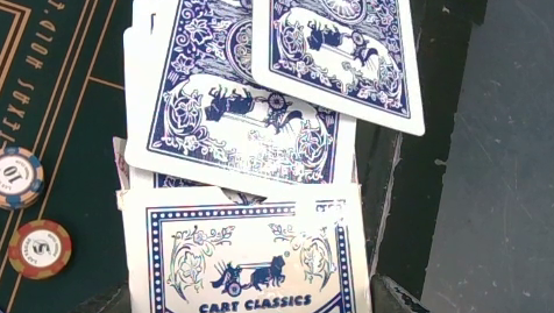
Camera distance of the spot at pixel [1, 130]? I'd say 0.374 m.
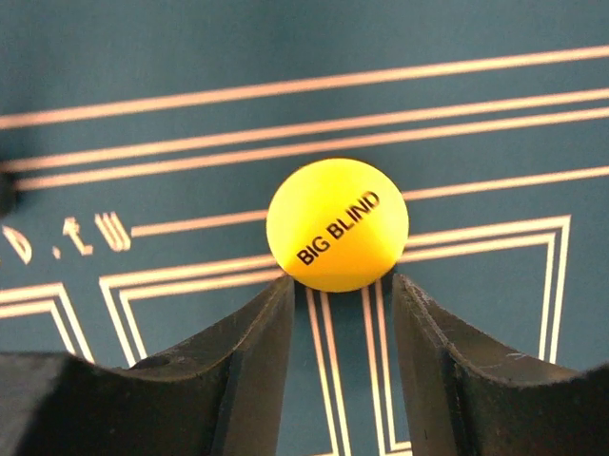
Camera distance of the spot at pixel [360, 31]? I'd say 0.122 m.
